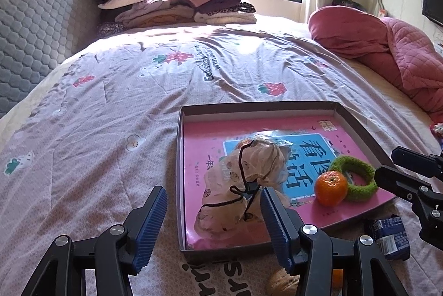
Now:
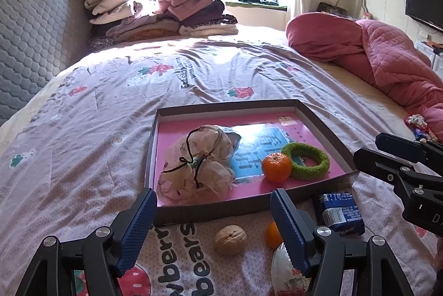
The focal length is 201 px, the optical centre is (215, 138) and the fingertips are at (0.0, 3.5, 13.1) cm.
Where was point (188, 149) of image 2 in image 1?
[242, 175]
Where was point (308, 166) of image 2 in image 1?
[360, 185]
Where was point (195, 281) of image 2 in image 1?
out of view
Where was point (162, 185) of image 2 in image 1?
[203, 219]
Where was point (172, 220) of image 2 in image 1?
[212, 258]
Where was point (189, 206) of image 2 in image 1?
[238, 243]
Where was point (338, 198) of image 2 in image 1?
[391, 224]
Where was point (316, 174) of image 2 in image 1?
[368, 196]
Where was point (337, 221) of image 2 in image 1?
[390, 250]
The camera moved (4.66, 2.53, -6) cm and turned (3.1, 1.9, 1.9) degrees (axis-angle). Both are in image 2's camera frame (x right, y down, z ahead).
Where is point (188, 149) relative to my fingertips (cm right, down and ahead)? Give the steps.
In image 1: (242, 175)
Lens distortion: small
Without the rotation = (242, 175) rotated by (-3.1, -1.9, -1.9) degrees = (237, 185)
Shift in x = 237 - 188 = 49 px
Pixels from centre = 237 - 215 = 22 px
Depth = (focal length · move right - pixels from centre · move ahead) / shift = (201 · 4.66 - 22 · (-6)) / 49 = (936.66 - (-132)) / 49 = 1068.66 / 49 = 21.8 cm
Right of the camera = (x - centre x) · depth / focal length = (188 - 215) · 21.8 / 201 = -2.9 cm
Down from the camera = (y - centre y) · depth / focal length = (149 - 138) · 21.8 / 201 = 1.2 cm
From the fingertips = (right, down, depth) - fingertips = (-2.9, 1.2, 21.8) - (0.0, 3.5, 13.1) = (-2.9, -2.3, 8.7) cm
Would closing now pinch that exact spot? no
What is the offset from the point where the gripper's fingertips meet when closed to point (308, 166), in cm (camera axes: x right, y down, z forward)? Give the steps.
In image 1: (360, 185)
Lens distortion: too large to triangulate
Estimated depth ≈ 28.7 cm
Right of the camera ≈ 14.4 cm
Down from the camera ≈ 4.4 cm
From the fingertips = (right, down, depth) - fingertips = (14.4, 4.4, 28.7) - (0.0, 3.5, 13.1) = (14.4, 0.9, 15.6) cm
Would closing now pinch that exact spot? no
